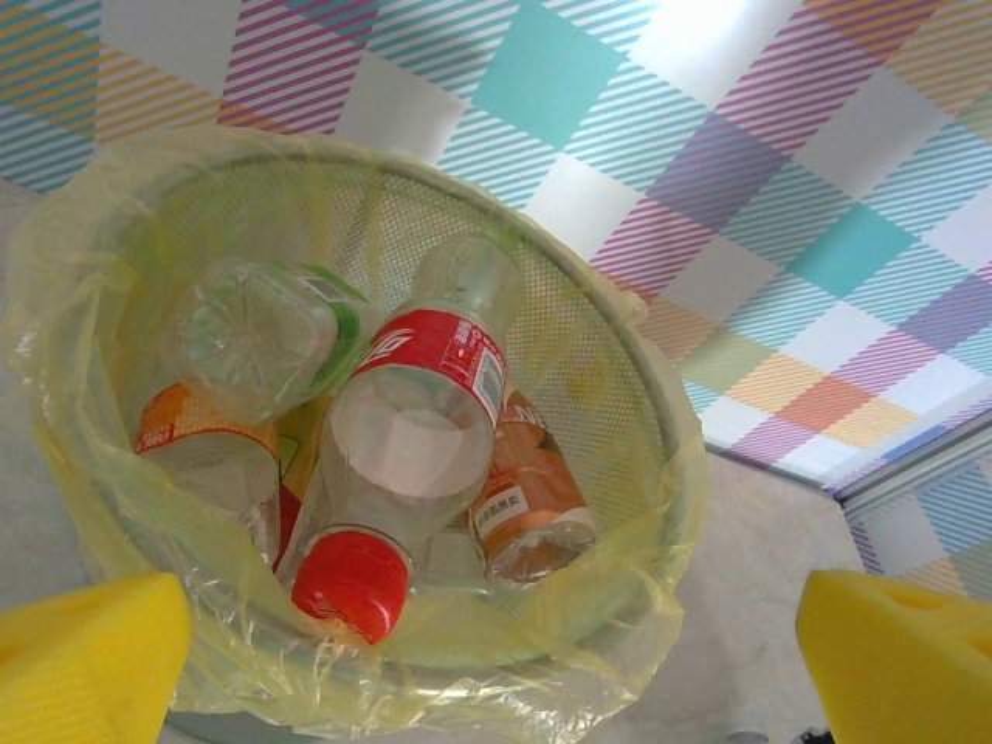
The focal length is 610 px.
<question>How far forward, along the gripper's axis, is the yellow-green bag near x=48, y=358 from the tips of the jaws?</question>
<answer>Approximately 0.086 metres</answer>
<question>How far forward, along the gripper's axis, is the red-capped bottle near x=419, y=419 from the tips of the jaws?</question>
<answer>Approximately 0.115 metres</answer>
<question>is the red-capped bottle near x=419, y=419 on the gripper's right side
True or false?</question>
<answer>False</answer>
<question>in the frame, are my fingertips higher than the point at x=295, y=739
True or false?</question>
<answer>True</answer>
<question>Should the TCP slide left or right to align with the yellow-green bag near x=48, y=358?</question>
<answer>Left</answer>
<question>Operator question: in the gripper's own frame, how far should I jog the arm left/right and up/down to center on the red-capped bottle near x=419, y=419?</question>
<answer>0.024 metres left, 0.034 metres down</answer>
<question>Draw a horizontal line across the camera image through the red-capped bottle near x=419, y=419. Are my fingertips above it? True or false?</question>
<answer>False</answer>
